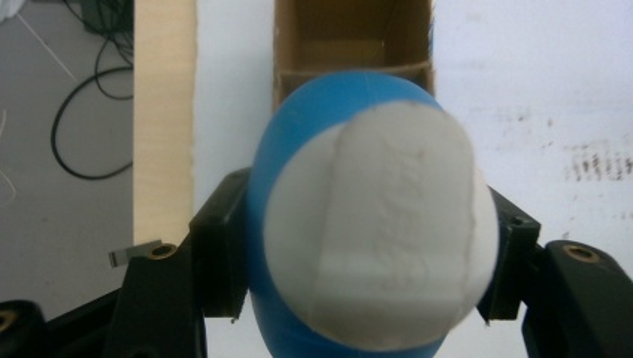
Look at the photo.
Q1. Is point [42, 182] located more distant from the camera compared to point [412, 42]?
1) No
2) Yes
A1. 2

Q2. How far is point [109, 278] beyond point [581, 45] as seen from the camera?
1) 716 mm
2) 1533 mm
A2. 1

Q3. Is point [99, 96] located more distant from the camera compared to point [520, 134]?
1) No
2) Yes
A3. 2

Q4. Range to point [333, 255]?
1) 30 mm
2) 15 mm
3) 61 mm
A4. 3

